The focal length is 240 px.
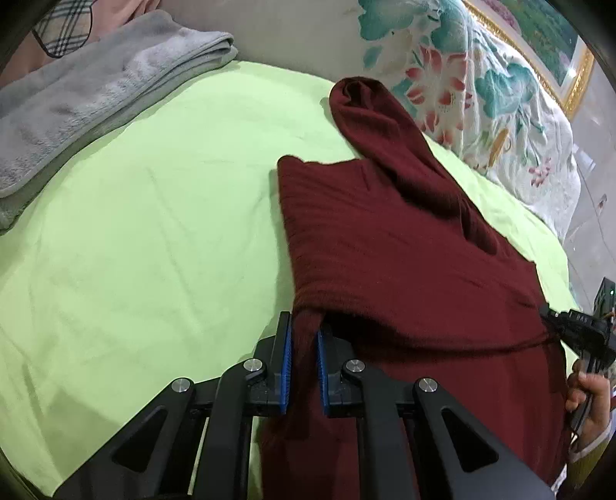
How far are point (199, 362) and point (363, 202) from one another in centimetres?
16.8

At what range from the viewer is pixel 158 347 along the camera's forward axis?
0.284 feet

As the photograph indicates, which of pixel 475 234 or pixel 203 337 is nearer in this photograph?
pixel 203 337

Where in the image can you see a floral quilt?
(481, 89)

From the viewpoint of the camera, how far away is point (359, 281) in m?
0.127

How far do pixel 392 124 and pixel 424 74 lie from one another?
0.212 meters

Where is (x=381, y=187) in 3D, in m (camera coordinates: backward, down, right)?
(-0.225, -0.073, 0.080)

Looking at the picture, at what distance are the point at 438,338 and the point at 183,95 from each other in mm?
365

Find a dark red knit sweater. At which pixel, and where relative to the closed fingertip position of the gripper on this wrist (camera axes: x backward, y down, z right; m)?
(384, 246), offset (-0.032, -0.043, 0.059)

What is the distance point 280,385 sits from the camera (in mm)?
70

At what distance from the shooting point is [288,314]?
109mm

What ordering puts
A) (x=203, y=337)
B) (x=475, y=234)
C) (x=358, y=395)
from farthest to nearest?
1. (x=475, y=234)
2. (x=203, y=337)
3. (x=358, y=395)

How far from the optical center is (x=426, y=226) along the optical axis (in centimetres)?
20.8

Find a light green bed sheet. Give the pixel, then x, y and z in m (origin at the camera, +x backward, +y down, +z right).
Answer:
(154,231), at (-0.119, -0.016, -0.086)

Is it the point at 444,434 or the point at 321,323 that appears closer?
the point at 444,434

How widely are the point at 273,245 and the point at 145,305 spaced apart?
0.264 feet

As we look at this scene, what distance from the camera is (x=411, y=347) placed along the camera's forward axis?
0.412 ft

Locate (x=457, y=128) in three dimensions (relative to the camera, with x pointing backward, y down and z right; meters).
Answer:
(-0.379, -0.283, 0.335)

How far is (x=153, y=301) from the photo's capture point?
0.320 ft

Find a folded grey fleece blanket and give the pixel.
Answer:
(89, 96)

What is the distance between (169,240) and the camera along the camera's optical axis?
12.0cm
